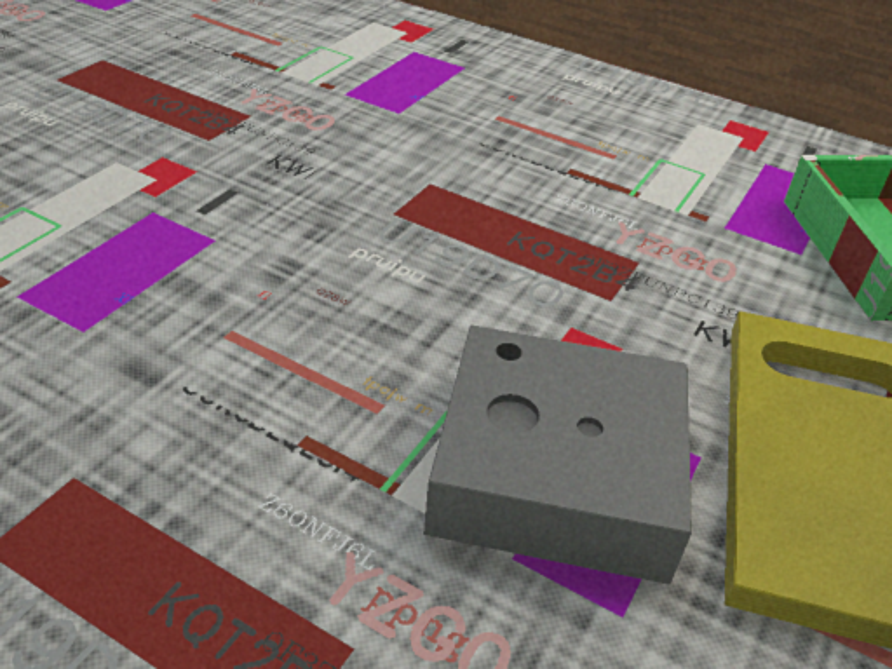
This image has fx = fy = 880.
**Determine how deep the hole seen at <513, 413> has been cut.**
around 0.4 cm

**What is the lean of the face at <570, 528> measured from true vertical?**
around 0 deg

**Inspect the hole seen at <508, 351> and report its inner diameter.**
around 1.0 cm

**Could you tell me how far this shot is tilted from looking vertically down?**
around 49 deg

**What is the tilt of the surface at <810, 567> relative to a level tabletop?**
around 0 deg

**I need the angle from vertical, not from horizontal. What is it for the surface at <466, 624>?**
around 90 deg

